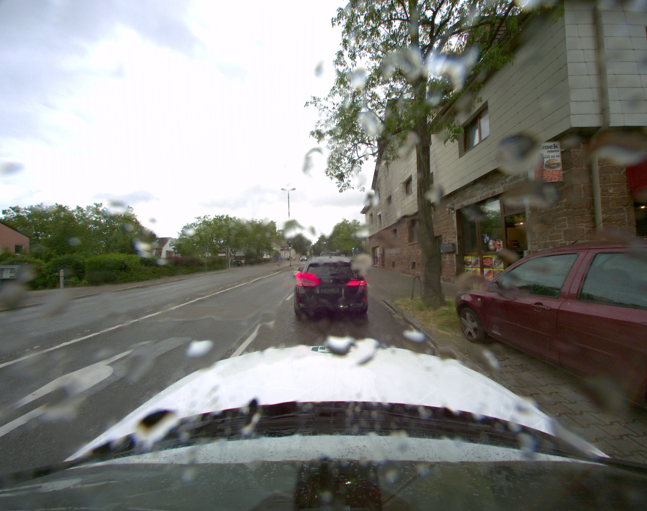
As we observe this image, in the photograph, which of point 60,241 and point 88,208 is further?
point 88,208

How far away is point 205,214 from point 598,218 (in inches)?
2366

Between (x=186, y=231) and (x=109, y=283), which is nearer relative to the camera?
(x=109, y=283)

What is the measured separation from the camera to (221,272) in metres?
27.9

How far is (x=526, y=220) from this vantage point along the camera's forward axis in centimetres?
644

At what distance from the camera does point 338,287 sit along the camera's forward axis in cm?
556

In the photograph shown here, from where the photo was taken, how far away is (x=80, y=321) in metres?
6.14

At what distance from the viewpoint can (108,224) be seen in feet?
161

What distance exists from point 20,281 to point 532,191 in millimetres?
26932

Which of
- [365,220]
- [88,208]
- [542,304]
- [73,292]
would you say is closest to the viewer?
[542,304]

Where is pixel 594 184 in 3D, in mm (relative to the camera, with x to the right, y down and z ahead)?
(5693, -1476, 5179)

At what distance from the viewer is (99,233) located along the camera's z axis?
47856 millimetres

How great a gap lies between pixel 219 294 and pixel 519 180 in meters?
10.7

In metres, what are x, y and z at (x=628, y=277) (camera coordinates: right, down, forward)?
(2.70, 0.21, 2.17)

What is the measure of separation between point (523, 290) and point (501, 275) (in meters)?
0.46

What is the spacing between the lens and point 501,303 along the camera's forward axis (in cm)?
311

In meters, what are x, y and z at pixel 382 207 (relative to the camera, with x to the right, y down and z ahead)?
(4.50, -3.84, 20.11)

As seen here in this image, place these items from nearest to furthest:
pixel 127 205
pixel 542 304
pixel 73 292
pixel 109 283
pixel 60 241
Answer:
pixel 542 304
pixel 73 292
pixel 109 283
pixel 60 241
pixel 127 205

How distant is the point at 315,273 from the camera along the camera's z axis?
558cm

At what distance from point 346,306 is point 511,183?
591 cm

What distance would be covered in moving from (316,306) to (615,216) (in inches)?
269

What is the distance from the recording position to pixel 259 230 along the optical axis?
192ft

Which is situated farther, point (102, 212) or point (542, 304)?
point (102, 212)
